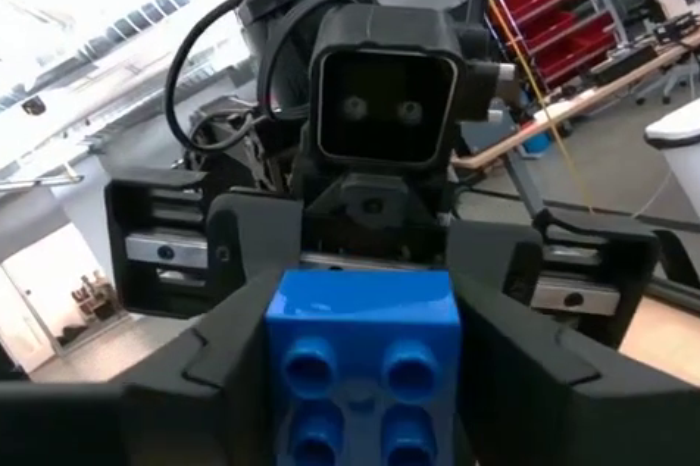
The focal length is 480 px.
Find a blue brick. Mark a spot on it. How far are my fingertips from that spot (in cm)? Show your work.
Where the fingertips would meet: at (355, 285), depth ≈ 10.9 cm
Blue brick: at (363, 325), depth ≈ 7.6 cm
Forward = object depth - fingertip depth = 7.6 - 10.9 = -3.3 cm
Right of the fingertips ≈ -0.2 cm
Down from the fingertips ≈ 0.1 cm
Straight-line distance = sqrt(forward^2 + right^2 + down^2) = sqrt((-3.3)^2 + (-0.2)^2 + 0.1^2) = 3.3 cm
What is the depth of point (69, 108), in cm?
416.9
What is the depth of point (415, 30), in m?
0.15
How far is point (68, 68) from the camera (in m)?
3.91
